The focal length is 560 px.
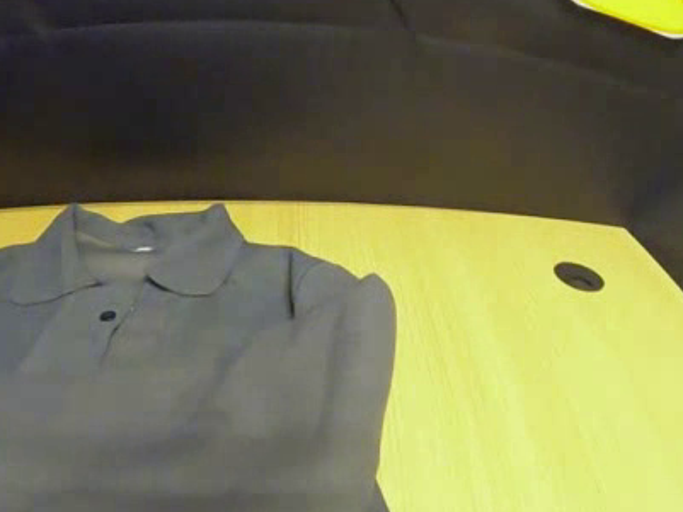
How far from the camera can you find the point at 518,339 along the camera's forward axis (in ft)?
1.381

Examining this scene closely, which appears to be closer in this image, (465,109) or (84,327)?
(84,327)

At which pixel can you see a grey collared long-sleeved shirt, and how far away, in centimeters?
[147, 412], 30.4 centimeters

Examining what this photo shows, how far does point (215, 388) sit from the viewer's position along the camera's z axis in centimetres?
32.3

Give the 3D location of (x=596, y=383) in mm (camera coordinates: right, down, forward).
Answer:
(201, 97, 378)

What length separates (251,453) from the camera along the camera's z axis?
27.2 centimetres

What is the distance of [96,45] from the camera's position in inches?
17.13

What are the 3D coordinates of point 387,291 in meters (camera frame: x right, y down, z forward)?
(0.032, 0.027, 0.374)

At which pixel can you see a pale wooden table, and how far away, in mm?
[605,446], 320 mm

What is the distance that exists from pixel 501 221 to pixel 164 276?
0.383 m

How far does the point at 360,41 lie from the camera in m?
0.468

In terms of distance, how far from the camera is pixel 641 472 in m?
0.299

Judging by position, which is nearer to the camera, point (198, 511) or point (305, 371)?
point (198, 511)

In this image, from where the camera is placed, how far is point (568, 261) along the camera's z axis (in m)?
0.551

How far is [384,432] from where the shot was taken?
32.0cm

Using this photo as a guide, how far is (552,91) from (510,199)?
0.163m

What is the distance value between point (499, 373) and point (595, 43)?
38.0 centimetres

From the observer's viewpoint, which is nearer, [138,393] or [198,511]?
[198,511]
